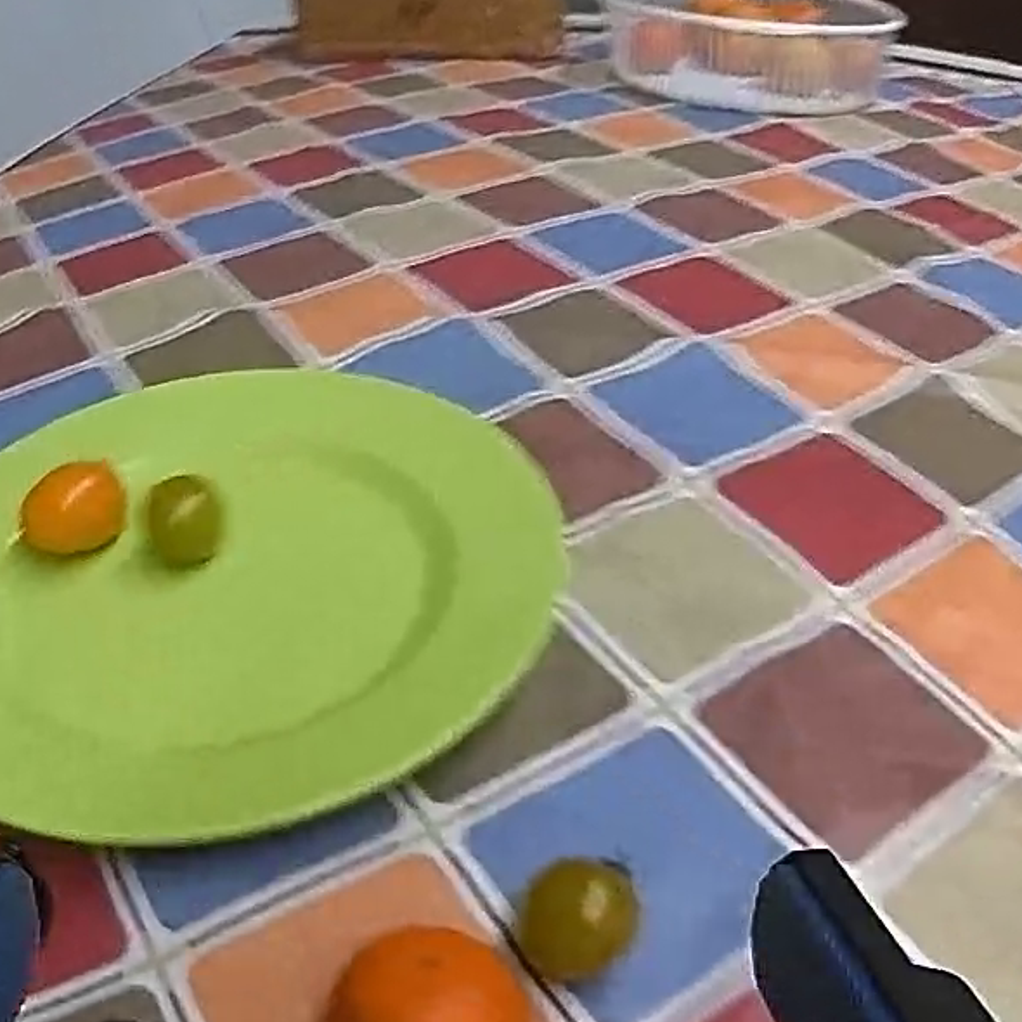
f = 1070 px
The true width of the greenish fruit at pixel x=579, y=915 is 2.8 centimeters.
